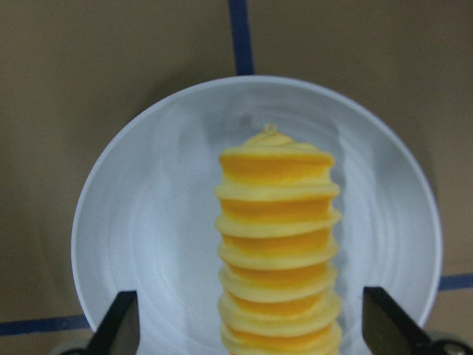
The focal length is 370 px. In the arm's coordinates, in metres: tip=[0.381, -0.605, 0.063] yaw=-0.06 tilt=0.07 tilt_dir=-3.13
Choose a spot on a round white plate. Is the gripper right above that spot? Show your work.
Round white plate: at (145, 236)
Where the gripper would land: (247, 276)
Gap right in the picture ≈ -0.063 m
Gap up in the picture ≈ 0.007 m
Picture right, in the arm's axes = (cos(yaw), sin(yaw)) = (cos(-0.06), sin(-0.06)) = (0.998, -0.060)
Picture up, in the arm's axes = (-sin(yaw), cos(yaw)) = (0.060, 0.998)
Move = gap right · picture right + gap up · picture up = -0.063 · (0.998, -0.060) + 0.007 · (0.060, 0.998) = (-0.062, 0.011) m
Goal = tip + move = (0.381, -0.605) + (-0.062, 0.011) = (0.319, -0.594) m
Distance to move = √((-0.062)² + 0.011²) = 0.063 m
Lined up (within 0.02 m)? 0.063 ≥ 0.02, so no
